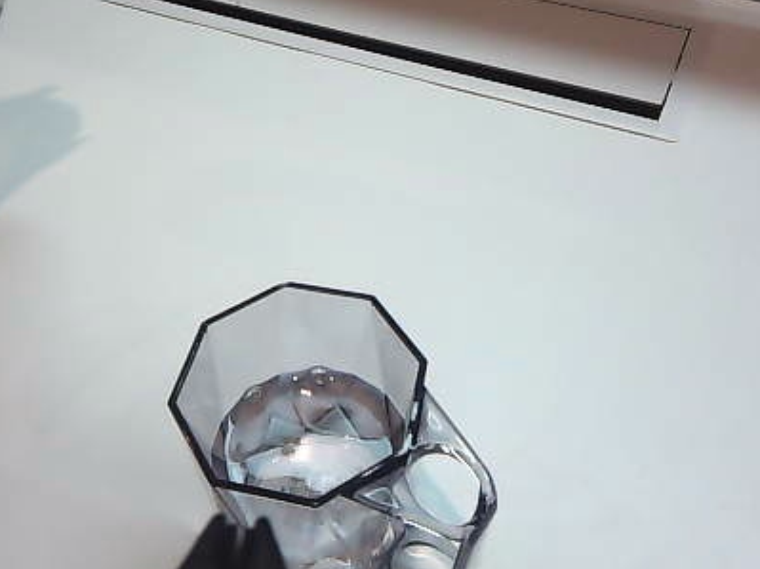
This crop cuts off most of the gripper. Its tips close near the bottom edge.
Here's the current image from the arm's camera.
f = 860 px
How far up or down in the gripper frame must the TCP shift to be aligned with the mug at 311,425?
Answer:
It's 17.2 centimetres down.
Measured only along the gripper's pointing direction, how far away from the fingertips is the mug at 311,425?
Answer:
19.1 centimetres more.
